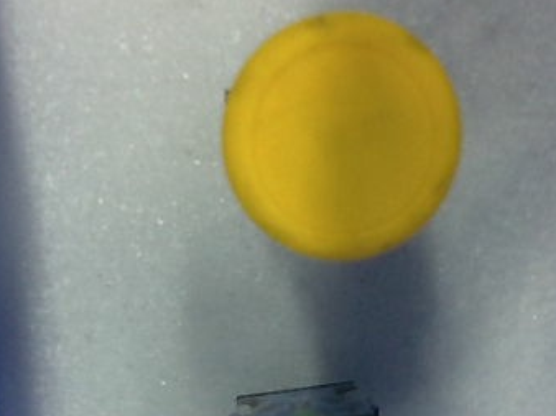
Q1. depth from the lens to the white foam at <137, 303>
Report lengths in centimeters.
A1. Somewhere near 20.2 centimeters.

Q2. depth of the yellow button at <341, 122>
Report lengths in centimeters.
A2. Somewhere near 11.8 centimeters.

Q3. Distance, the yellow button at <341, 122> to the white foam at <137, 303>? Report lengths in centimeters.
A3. They're about 10.0 centimeters apart.

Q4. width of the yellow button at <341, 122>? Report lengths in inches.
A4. Something like 1.5 inches.

